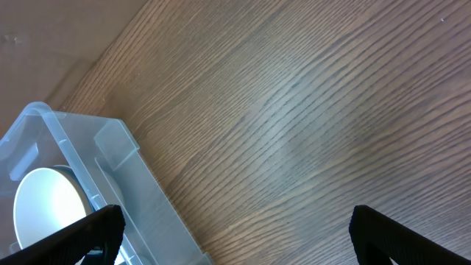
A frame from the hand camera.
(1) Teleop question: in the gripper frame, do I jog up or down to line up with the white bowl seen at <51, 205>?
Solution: down
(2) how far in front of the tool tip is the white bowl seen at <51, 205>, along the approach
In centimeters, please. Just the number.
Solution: 22.7
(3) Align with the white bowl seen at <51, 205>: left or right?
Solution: left
